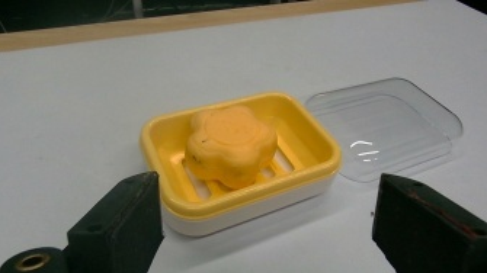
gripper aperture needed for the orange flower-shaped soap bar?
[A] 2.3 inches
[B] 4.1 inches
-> [A] 2.3 inches
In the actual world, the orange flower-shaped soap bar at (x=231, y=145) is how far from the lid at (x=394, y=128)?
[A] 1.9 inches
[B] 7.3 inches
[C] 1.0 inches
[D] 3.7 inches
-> [B] 7.3 inches
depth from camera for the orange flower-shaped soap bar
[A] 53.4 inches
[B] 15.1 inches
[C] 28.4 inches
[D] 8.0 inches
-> [D] 8.0 inches
